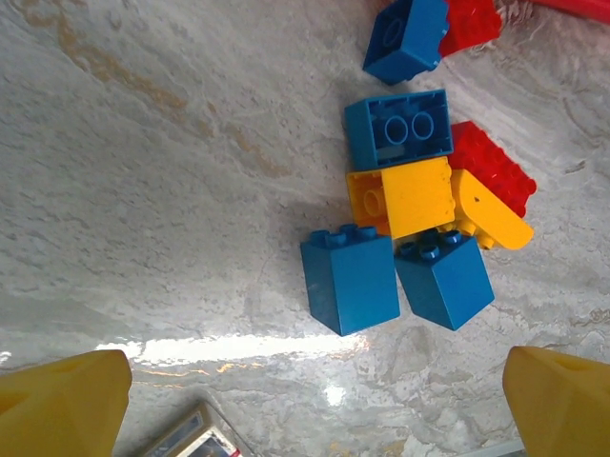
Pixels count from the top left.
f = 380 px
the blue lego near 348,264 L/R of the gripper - Right.
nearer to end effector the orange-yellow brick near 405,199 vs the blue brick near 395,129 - The orange-yellow brick.
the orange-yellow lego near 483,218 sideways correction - Right: 0.086 metres.
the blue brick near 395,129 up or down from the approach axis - Up.
